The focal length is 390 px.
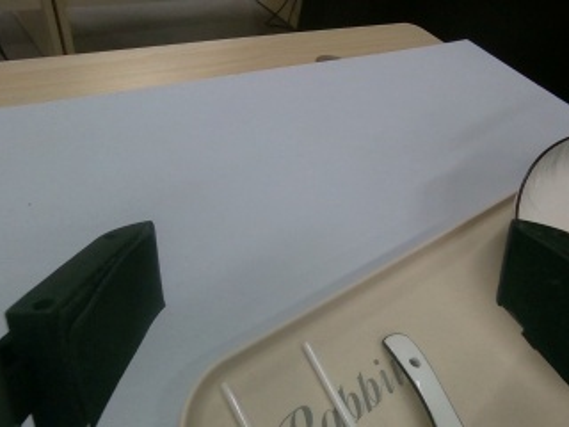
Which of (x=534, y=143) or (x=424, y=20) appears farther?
(x=424, y=20)

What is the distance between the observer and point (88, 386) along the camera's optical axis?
61 millimetres

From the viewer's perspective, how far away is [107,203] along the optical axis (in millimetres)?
244

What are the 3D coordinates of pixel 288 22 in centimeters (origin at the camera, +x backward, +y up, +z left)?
(-207.1, 103.0, -2.5)

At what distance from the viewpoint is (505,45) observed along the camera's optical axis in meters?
0.968

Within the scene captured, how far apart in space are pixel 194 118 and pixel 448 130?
0.825 ft

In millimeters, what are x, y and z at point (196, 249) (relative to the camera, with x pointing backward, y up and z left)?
(-235, -22, 53)

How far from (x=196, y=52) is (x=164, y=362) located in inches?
13.79

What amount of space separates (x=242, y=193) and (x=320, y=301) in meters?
0.099

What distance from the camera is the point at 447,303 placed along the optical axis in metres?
0.241

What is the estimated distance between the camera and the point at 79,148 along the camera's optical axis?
27.0 cm

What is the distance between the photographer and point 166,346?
19.4 centimetres

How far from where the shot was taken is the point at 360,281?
22.9cm

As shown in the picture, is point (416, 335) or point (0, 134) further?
point (0, 134)

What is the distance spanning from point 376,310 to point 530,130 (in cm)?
33.4

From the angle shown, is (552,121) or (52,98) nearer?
(52,98)

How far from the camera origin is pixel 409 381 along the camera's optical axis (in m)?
0.193

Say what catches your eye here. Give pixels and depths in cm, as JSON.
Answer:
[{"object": "bench", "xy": [226, 178], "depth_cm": 27.9}, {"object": "tray", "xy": [450, 303], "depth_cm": 24.2}]
